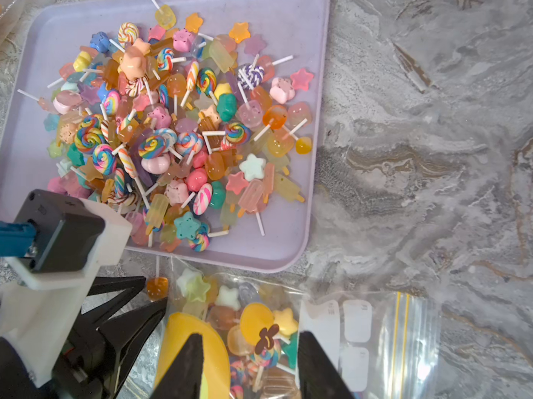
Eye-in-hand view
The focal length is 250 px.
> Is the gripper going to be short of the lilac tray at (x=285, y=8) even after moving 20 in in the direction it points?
No
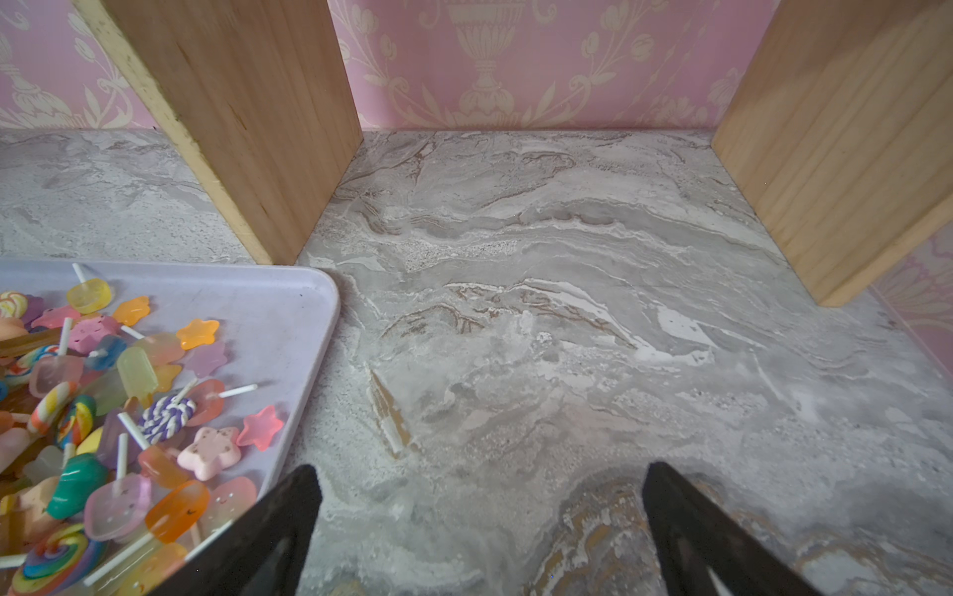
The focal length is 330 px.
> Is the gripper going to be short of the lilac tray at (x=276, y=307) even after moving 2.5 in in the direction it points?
Yes
